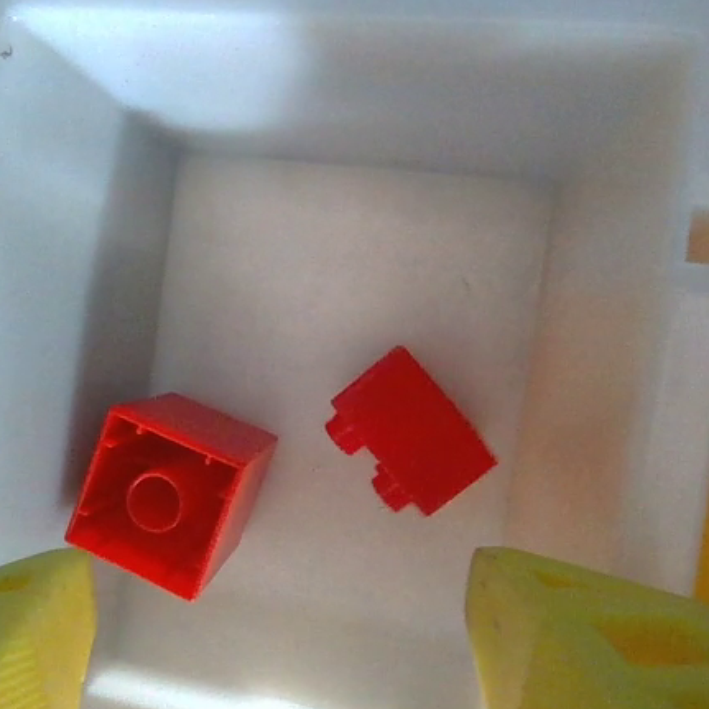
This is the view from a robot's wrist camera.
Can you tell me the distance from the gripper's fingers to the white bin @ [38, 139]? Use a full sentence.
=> The gap between the jaw tips and the white bin @ [38, 139] is about 3.4in.
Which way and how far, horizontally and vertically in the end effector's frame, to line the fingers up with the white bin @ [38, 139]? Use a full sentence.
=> To line the gripper up with the white bin @ [38, 139] in its own frame, it should move 1.7in to the left and 2.1in up.
